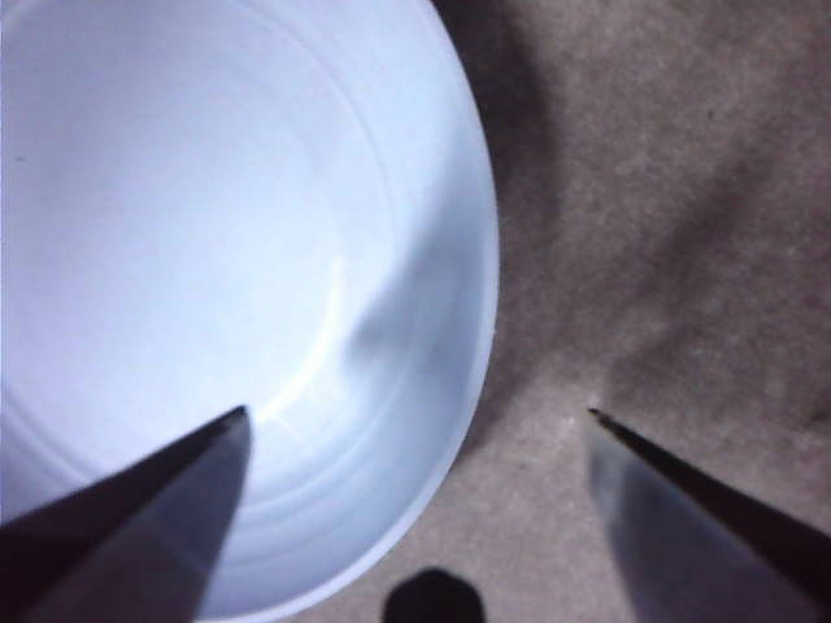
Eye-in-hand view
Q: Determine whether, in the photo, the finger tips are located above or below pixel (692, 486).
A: above
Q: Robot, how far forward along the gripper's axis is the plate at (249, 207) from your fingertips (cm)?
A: 3.8
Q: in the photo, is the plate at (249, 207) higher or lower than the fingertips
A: higher
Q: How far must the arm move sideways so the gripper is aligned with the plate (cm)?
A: 4.6 to the left
